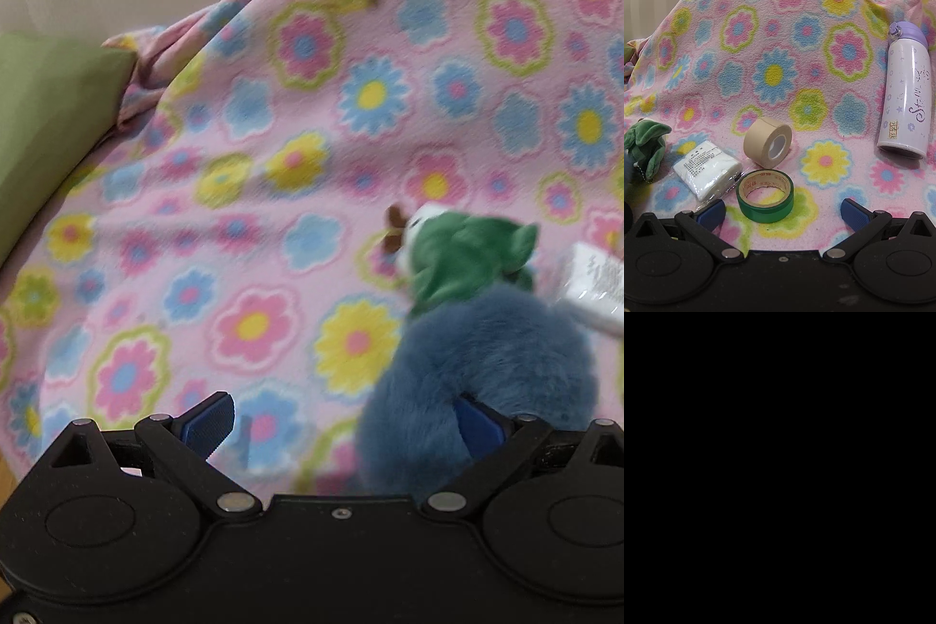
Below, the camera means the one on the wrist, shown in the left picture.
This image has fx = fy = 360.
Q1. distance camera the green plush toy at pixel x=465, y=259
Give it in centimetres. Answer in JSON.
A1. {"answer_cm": 16.5}

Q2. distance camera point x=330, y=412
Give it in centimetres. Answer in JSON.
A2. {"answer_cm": 18.5}

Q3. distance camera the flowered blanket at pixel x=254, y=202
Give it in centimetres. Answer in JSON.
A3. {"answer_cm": 28.9}

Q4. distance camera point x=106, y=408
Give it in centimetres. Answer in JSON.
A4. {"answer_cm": 20.9}

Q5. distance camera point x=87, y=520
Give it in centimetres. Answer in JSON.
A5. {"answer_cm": 4.8}

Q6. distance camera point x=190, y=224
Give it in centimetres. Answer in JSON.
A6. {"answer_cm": 27.4}

